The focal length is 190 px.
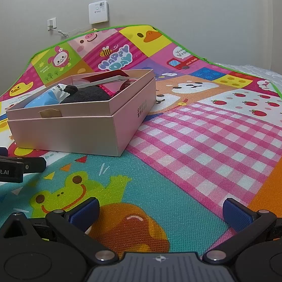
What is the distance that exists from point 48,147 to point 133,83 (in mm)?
146

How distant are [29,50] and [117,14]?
0.807 m

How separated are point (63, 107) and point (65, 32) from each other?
130.3 centimetres

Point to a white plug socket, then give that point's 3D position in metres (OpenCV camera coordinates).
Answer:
[51, 23], at (-0.702, -0.899, 1.120)

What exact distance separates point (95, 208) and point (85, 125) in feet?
0.352

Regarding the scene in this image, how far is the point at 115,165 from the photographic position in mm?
204

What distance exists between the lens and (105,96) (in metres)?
0.221

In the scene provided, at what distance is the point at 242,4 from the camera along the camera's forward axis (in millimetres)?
863

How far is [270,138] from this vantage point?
21.1 cm

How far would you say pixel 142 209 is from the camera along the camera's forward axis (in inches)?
5.73

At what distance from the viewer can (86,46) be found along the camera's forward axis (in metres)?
0.717

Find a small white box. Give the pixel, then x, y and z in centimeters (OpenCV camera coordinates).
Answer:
(97,8), at (-30.9, -88.3, 101.7)

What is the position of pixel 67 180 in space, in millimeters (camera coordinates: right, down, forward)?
(-79, 40, 187)

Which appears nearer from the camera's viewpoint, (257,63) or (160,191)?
(160,191)

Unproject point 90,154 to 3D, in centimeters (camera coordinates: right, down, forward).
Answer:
(-6.2, 1.5, 22.6)

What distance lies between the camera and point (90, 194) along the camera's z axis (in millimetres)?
166

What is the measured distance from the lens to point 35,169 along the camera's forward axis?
7.40 inches

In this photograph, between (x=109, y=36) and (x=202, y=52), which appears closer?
(x=109, y=36)

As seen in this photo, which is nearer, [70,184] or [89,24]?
[70,184]

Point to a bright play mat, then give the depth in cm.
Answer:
(208, 141), 22.3 cm
